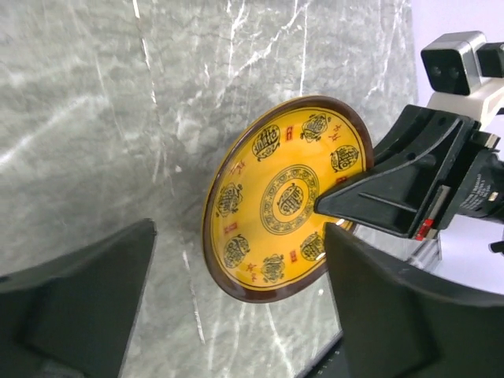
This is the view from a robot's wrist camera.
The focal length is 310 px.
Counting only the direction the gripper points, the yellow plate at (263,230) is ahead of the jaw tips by 1.5 inches.
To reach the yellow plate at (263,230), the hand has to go right.
